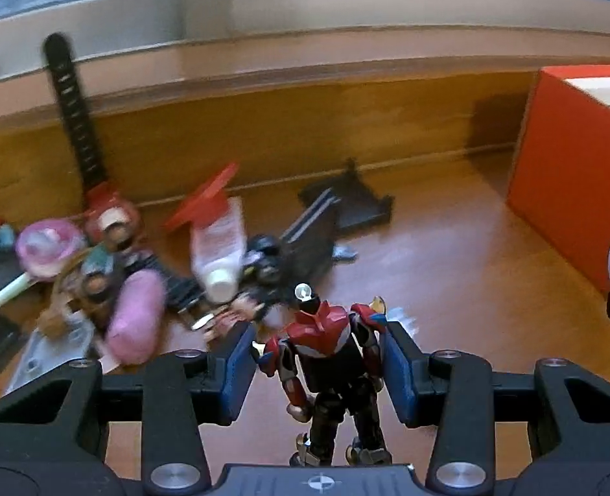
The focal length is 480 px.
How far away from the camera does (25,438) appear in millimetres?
64

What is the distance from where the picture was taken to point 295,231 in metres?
0.28

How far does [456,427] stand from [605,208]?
0.925 ft

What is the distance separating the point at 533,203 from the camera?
35.1cm

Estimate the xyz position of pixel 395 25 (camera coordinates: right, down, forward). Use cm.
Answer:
(9.0, -22.2, 44.5)

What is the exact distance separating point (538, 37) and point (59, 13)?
0.50 metres

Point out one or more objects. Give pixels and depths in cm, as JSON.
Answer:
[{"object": "wooden sill", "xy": [310, 78], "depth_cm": 34.8}, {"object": "glossy brown desk", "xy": [440, 240], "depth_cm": 34.8}]

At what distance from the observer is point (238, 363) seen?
4.54 inches

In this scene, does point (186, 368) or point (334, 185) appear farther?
point (334, 185)

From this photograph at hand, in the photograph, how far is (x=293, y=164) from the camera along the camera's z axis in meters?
0.39

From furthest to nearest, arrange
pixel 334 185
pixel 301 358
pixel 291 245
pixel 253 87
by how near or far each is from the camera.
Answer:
pixel 334 185
pixel 253 87
pixel 291 245
pixel 301 358

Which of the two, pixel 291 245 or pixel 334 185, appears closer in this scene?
pixel 291 245

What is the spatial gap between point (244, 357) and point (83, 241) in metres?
0.23

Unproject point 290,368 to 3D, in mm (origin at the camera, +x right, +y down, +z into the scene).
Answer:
(-4, 36, 140)

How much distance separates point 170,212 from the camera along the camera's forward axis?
1.191 ft

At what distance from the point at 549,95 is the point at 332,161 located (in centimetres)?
18.2

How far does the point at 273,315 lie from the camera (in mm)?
293

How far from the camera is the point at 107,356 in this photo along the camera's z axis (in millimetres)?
253
